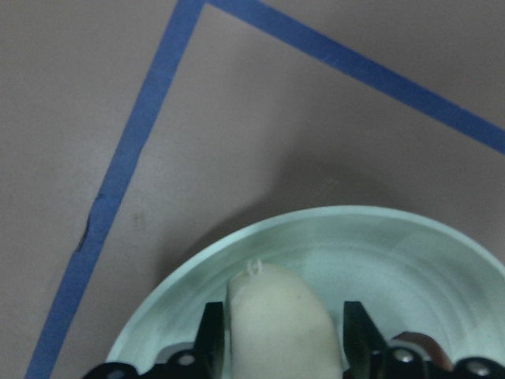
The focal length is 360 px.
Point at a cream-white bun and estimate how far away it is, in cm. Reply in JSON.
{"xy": [272, 312], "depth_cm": 13.6}
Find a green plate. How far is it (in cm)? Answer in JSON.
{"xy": [394, 253], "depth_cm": 16.1}
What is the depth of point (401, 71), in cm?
15.8
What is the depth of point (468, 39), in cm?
15.9
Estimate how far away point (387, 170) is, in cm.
16.4
